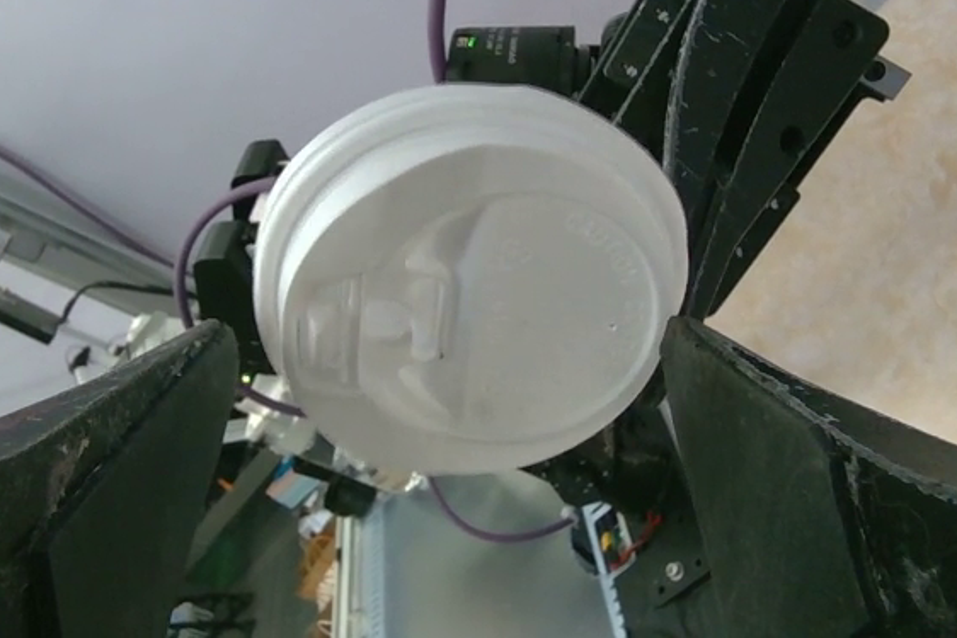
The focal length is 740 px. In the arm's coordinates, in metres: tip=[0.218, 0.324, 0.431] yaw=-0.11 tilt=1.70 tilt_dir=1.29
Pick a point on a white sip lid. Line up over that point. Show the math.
White sip lid: pixel (470, 259)
Spot straight below the gripper: (449, 336)
Error right in the image ≈ 0.022 m
Error up in the image ≈ -0.007 m, after correcting for the viewing angle (in raw pixels, the point is above the landing spot)
Image right, in the arm's axes = (cos(yaw), sin(yaw)) = (cos(-0.11), sin(-0.11)) = (0.994, -0.110)
Image up, in the arm's axes = (-sin(yaw), cos(yaw)) = (0.110, 0.994)
Move = error right × image right + error up × image up = 0.022 × (0.994, -0.110) + (-0.007) × (0.110, 0.994) = (0.021, -0.009) m
Target = tip + move = (0.218, 0.324) + (0.021, -0.009) = (0.239, 0.315) m
Distance to move = √(0.021² + (-0.009)²) = 0.023 m
Lined up already (within 0.02 m)? 0.023 ≥ 0.02, so no
